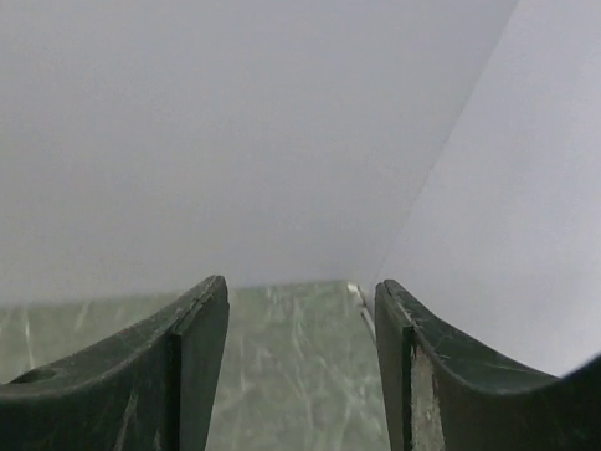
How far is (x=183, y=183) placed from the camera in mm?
691

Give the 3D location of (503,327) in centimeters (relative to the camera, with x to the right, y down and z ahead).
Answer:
(27.8, 13.9, 65.5)

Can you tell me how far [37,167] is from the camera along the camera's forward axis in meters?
0.612

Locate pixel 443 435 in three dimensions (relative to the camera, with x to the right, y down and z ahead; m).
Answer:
(0.021, 0.031, 0.070)

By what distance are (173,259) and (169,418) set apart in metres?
0.732

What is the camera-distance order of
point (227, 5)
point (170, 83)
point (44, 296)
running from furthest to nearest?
point (44, 296), point (170, 83), point (227, 5)

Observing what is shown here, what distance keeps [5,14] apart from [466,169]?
597 millimetres

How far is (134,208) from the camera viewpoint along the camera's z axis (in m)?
0.701

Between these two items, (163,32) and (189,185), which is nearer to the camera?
(163,32)

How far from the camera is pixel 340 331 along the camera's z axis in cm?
89.3

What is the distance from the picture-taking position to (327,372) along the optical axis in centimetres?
82.2

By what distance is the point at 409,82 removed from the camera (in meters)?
0.668

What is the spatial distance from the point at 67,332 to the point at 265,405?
0.325 meters

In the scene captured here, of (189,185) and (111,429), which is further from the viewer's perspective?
(189,185)

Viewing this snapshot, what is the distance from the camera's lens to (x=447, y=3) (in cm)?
59.5

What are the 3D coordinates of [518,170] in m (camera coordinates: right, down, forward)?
(0.285, -0.072, 0.626)

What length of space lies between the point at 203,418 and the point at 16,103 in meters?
0.546

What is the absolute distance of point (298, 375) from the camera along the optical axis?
0.804 metres

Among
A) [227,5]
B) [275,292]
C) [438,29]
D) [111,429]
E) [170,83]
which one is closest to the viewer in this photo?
[111,429]

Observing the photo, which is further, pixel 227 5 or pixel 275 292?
pixel 275 292

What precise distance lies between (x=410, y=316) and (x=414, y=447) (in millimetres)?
28

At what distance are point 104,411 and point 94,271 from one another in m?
0.766

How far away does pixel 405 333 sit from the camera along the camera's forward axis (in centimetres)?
9.7
